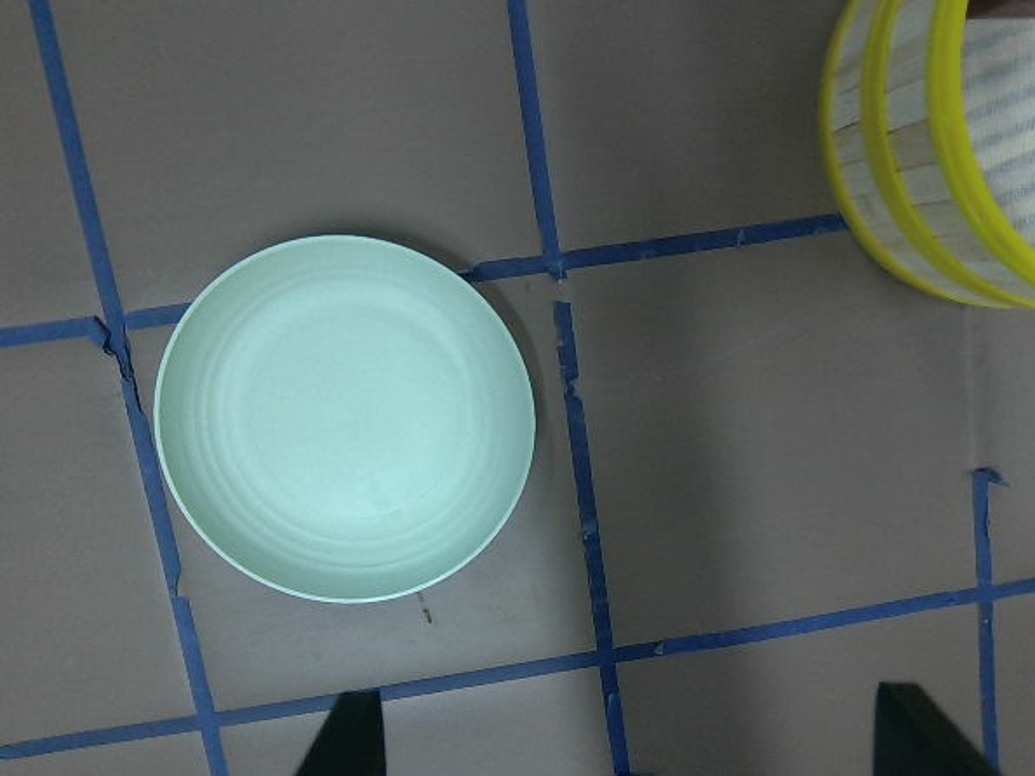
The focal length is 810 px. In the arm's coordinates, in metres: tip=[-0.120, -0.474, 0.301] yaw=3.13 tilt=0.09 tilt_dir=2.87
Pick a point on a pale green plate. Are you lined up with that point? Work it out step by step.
Pale green plate: pixel (345, 420)
Where the gripper would land: (542, 448)
Gap right in the image ≈ -0.111 m
Gap up in the image ≈ 0.021 m
Image right, in the arm's axes = (cos(yaw), sin(yaw)) = (cos(3.13), sin(3.13)) = (-1.000, 0.012)
Image up, in the arm's axes = (-sin(yaw), cos(yaw)) = (-0.012, -1.000)
Move = gap right × image right + gap up × image up = -0.111 × (-1.000, 0.012) + 0.021 × (-0.012, -1.000) = (0.111, -0.022) m
New position = tip + move = (-0.120, -0.474) + (0.111, -0.022) = (-0.009, -0.496) m
Distance to move = √(0.111² + (-0.022)²) = 0.113 m
Lined up (within 0.02 m)? 0.113 ≥ 0.02, so no
